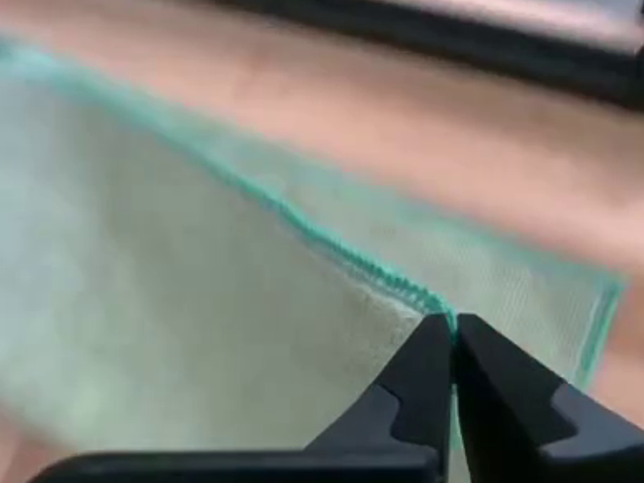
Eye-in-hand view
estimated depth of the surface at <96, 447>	28 centimetres
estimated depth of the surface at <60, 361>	30 centimetres
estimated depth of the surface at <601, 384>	20 centimetres
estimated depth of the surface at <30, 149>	34 centimetres
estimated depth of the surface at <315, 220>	26 centimetres
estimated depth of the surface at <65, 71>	34 centimetres
